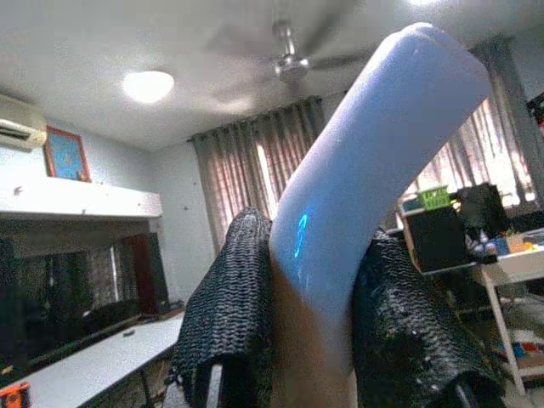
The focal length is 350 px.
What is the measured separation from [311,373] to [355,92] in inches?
2.29

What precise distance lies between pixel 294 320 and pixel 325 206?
23 millimetres

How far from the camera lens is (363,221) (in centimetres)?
7.1

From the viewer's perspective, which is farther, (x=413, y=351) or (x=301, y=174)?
(x=301, y=174)

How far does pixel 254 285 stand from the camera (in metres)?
0.061

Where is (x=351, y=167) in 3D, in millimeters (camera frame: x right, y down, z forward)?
(16, -7, 69)

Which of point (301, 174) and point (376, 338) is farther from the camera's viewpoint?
point (301, 174)

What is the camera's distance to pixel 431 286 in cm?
6.4

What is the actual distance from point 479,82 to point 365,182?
0.111ft

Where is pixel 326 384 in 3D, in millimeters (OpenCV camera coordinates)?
(11, 36, 67)

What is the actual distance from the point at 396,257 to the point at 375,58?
0.044 metres

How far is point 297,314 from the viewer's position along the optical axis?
0.067 meters

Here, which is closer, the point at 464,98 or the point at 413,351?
the point at 413,351

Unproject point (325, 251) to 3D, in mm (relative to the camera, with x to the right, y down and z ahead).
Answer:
(11, 10, 69)

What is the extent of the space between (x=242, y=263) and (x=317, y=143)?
32mm

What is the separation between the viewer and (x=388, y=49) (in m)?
0.071

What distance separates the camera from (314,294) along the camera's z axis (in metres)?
0.067

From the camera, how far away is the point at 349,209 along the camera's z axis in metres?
0.070

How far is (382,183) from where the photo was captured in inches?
2.77

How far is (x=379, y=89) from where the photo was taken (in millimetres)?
68
